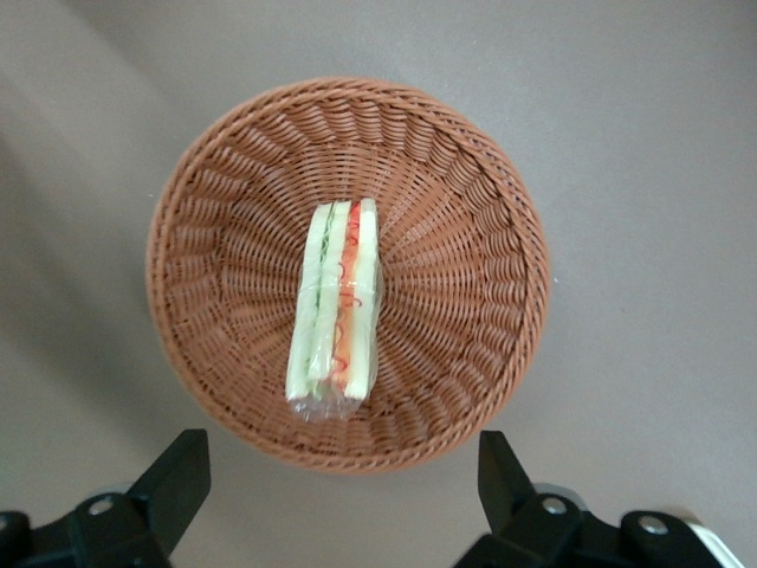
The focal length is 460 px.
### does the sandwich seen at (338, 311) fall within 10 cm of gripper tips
no

